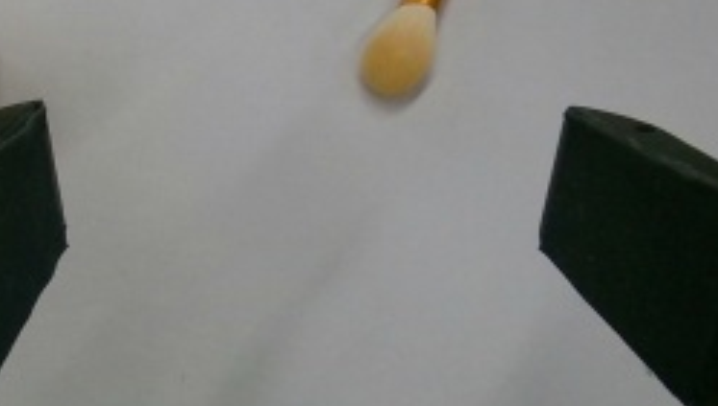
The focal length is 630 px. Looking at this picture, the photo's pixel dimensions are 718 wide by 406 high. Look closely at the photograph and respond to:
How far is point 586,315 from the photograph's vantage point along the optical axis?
20.7 cm

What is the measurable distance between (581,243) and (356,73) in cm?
14.7

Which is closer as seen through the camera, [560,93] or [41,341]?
[41,341]

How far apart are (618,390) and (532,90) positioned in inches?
4.18

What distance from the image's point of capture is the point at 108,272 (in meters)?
0.189

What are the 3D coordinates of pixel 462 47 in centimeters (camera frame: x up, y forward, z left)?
(5.9, 24.4, -3.8)

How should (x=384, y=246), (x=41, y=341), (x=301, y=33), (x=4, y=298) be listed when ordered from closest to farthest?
1. (x=4, y=298)
2. (x=41, y=341)
3. (x=384, y=246)
4. (x=301, y=33)

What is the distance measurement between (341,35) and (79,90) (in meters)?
0.099

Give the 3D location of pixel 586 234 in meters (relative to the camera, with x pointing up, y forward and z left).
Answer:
(-0.005, 0.099, -0.033)

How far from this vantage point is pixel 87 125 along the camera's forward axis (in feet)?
0.685

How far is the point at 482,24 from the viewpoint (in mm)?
250

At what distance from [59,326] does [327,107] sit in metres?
0.116

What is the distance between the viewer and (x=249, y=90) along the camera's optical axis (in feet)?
0.733

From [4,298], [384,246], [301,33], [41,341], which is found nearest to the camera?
[4,298]

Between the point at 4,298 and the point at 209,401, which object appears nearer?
the point at 4,298

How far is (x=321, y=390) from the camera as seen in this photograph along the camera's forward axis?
7.29 inches

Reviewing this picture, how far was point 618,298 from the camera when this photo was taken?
0.094 meters

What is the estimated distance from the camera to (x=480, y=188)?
22.0cm

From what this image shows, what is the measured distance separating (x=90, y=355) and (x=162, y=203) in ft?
0.176

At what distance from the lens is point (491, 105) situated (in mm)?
235

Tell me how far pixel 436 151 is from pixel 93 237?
0.393ft

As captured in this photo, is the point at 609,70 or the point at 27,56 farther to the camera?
the point at 609,70

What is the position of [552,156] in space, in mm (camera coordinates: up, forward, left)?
(16, 229, -66)
